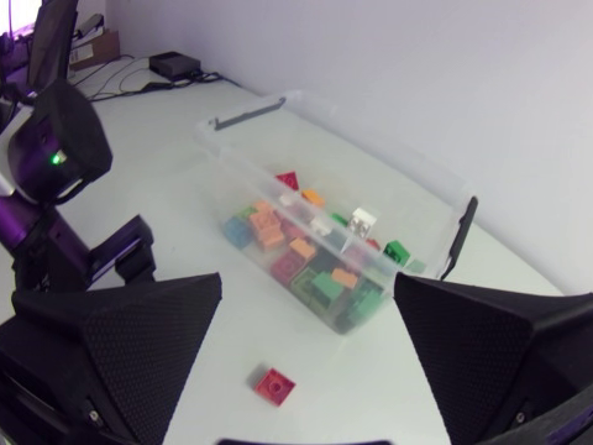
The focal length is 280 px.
proximity winner the spot at <414, 310> vs the spot at <143, 35>: spot at <414, 310>
the spot at <195, 234> distance to camera (metres): 0.401
camera range to the spot at <356, 165> (metres): 0.368
the spot at <452, 231> distance from viewpoint (metres): 0.216
lens-to-spot at <358, 309> distance (metres): 0.263
distance from camera to the spot at <137, 12> (metres): 1.080
dist the spot at <137, 12> to the spot at <195, 234> (metres): 1.584
measured distance the spot at <358, 309> to the spot at <414, 310> (metres): 0.186
